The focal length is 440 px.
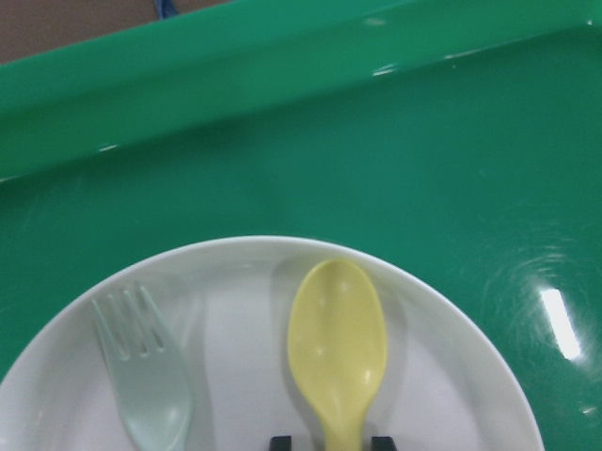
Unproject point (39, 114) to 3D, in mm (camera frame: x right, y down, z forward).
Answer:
(-78, -34, 130)

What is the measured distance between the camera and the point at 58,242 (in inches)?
6.16

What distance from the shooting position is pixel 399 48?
0.152 metres

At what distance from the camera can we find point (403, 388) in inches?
6.10

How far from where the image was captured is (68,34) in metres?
0.156

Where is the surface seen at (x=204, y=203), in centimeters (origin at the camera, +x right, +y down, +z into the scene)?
(-3.5, -0.9, 15.9)

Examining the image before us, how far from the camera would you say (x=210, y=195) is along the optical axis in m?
0.159

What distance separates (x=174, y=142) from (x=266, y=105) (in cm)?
3.6

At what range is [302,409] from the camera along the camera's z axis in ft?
0.509

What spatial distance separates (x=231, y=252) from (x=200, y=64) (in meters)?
0.059

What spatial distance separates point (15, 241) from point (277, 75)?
110 mm

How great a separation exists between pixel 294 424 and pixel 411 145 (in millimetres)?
109

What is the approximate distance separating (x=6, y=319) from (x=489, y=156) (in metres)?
0.186

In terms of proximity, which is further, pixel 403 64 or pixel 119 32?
pixel 403 64

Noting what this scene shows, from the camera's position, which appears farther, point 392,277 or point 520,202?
point 520,202

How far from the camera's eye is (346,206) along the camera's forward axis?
0.161 meters

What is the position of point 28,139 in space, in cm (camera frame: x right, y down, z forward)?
(-8.9, -2.9, 14.3)

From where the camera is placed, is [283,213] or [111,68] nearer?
[111,68]

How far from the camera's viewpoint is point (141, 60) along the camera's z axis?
12.6cm

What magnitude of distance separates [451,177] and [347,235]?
0.044 meters

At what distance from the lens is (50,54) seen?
0.124 m
